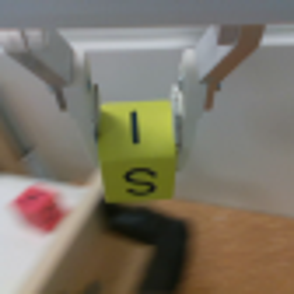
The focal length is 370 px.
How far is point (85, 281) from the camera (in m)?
0.30
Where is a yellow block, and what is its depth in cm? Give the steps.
Location: (138, 152)
Edge pixels: (99, 152), (173, 152)
Size in the image = 173 - 99 = 74 px
True size ≈ 3.7 cm
Depth = focal length × true size / size in the image = 370 × 3.7 / 74 = 18.5 cm
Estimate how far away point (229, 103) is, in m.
0.35
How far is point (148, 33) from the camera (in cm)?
36.5
